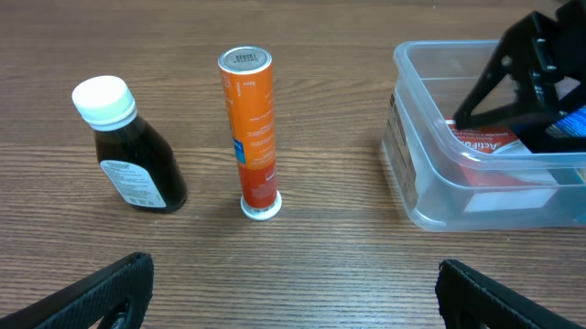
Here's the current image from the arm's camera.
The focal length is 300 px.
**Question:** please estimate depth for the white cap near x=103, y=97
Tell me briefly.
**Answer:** Estimated at 6.6 in.

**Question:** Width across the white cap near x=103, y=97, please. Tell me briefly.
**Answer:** 1.2 in, roughly.

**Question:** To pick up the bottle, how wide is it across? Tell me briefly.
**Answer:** roughly 1.8 in

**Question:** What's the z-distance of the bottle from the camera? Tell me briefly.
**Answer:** Its depth is about 7.9 in.

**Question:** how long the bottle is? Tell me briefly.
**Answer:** I'd say 4.4 in.

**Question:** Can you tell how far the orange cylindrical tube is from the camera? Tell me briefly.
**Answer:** Maybe 5.9 in.

